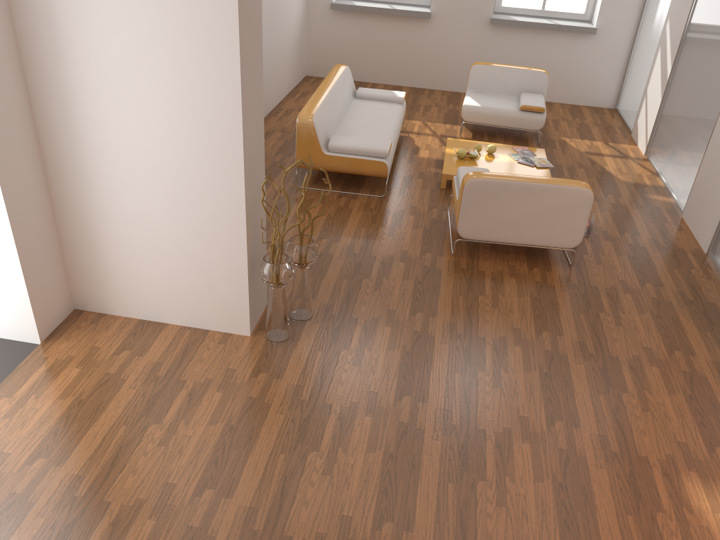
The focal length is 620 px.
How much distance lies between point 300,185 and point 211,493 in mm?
3369

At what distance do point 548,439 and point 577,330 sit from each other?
1.04m

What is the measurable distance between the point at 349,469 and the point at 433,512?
17.1 inches

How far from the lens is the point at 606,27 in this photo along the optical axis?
7926 millimetres

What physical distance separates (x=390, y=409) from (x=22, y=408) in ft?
6.07

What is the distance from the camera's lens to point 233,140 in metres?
3.10

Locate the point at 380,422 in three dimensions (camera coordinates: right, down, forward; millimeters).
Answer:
(102, 777, 3184)

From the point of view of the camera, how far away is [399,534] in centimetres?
264

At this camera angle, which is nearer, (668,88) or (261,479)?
(261,479)

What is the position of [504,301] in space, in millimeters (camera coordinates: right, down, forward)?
(975, 216, 4207)

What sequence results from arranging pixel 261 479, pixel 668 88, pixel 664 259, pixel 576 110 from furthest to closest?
pixel 576 110 > pixel 668 88 > pixel 664 259 > pixel 261 479

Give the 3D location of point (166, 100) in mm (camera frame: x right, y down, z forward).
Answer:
(-943, -826, 3045)

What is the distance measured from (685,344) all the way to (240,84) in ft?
10.1

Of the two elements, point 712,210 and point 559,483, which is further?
point 712,210

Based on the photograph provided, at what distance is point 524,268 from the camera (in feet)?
15.1

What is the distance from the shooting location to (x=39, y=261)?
11.2 feet

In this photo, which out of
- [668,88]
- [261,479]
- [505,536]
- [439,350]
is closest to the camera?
[505,536]

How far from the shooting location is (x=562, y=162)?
6.54 meters

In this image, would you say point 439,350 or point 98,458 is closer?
point 98,458

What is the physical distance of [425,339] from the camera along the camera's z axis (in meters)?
3.80

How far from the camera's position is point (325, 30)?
8.52 m

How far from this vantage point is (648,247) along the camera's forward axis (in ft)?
16.5

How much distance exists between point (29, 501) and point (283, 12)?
6206 mm
